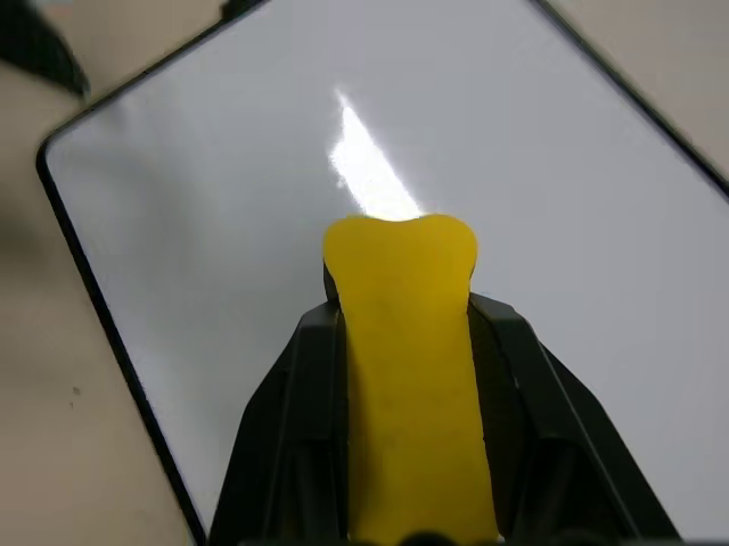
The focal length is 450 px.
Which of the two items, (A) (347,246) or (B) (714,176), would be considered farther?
(B) (714,176)

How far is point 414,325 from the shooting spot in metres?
0.089

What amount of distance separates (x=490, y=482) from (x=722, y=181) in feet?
0.490

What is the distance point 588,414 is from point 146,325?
0.154 metres

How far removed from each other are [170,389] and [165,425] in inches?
0.50

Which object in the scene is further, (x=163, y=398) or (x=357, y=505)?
(x=163, y=398)

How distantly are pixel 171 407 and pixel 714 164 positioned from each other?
0.697 ft

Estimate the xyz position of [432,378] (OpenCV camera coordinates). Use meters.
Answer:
(0.014, 0.020, 0.083)

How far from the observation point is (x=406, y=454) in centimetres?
7.7

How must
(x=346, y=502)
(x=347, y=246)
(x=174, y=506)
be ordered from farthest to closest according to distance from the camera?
(x=174, y=506), (x=347, y=246), (x=346, y=502)

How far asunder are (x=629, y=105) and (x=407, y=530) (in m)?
0.168

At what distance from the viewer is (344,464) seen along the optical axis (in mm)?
68

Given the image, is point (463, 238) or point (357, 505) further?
point (463, 238)

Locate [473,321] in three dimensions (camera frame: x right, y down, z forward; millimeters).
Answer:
(22, 9, 87)

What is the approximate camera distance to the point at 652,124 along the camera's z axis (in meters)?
0.163

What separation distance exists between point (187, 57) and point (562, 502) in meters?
0.207

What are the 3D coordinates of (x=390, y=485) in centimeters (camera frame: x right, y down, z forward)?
(0.5, 3.6, 7.6)

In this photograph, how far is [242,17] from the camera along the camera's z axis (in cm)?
19.3

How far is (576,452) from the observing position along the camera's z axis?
60 millimetres

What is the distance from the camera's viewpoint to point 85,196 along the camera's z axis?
0.184 m

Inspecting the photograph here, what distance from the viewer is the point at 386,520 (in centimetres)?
7.4

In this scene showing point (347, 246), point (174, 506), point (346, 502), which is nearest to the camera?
point (346, 502)

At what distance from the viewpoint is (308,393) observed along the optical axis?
0.218 feet
